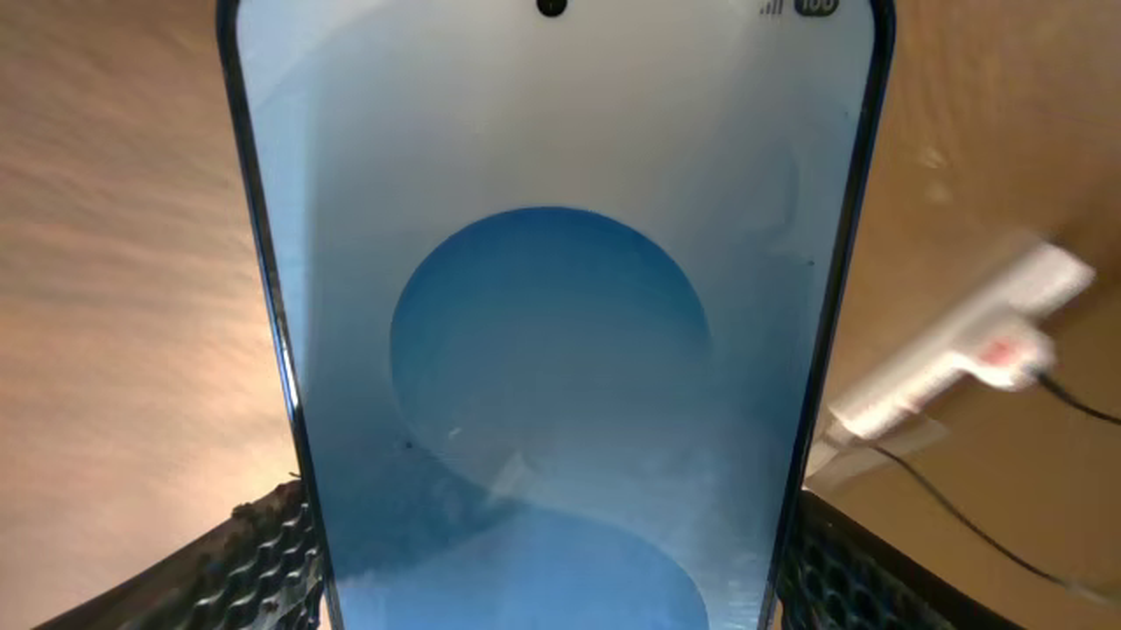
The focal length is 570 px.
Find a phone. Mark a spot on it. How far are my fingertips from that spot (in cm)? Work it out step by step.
Where the fingertips would meet: at (555, 517), depth: about 9.5 cm
Phone: at (554, 174), depth: about 6.9 cm
Ahead = object depth - fingertip depth = 6.9 - 9.5 = -2.6 cm
Right of the fingertips: about 0.0 cm
Down from the fingertips: about -5.1 cm
Total distance = sqrt(ahead^2 + right^2 + down^2) = sqrt((-2.6)^2 + 0.0^2 + (-5.1)^2) = 5.7 cm
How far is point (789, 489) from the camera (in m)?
0.09
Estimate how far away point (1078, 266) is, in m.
0.42
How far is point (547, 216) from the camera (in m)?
0.07
